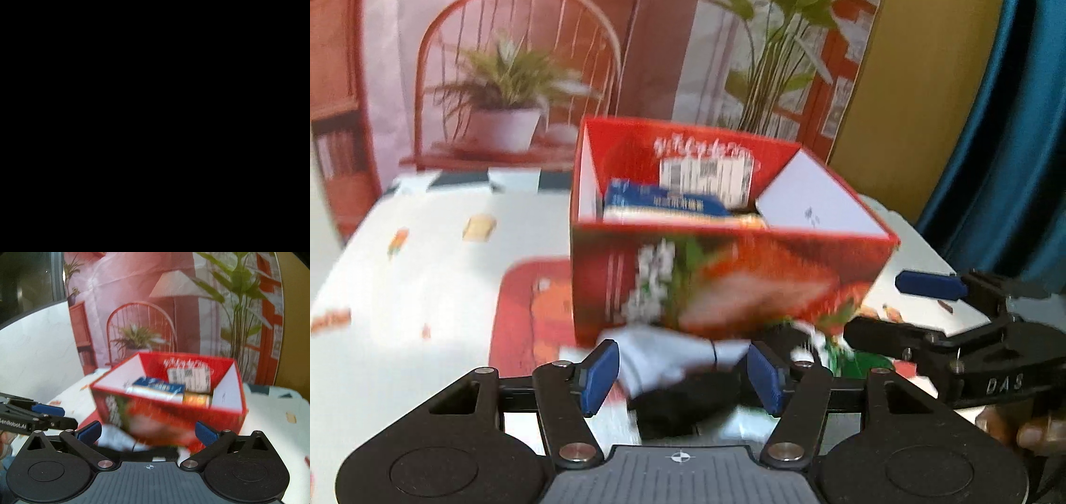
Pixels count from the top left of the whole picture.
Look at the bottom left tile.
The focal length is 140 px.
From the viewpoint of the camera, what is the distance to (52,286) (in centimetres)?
89.4

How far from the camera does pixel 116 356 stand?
862 mm

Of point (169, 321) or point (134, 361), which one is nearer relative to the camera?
point (134, 361)

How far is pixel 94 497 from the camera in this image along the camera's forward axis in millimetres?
37

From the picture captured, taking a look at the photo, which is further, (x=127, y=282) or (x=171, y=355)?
(x=127, y=282)

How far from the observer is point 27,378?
0.915 metres

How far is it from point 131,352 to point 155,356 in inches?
14.91

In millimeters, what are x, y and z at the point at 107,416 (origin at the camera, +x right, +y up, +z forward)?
(-96, -71, 331)

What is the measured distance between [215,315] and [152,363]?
0.359 metres

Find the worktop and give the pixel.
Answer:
(271, 407)

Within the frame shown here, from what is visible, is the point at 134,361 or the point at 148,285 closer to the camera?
the point at 134,361

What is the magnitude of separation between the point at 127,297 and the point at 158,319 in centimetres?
21.2

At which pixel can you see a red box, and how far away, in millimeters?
[170, 411], 229 millimeters

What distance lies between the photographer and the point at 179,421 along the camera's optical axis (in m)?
0.232

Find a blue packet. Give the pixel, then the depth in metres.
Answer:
(159, 387), 0.393 metres

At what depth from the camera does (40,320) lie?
0.869m

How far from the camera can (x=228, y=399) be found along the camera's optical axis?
26.6 cm

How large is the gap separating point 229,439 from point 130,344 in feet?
2.514

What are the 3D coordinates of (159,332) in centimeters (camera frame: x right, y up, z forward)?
(5.8, 26.7, 66.9)

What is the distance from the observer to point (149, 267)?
1.654ft
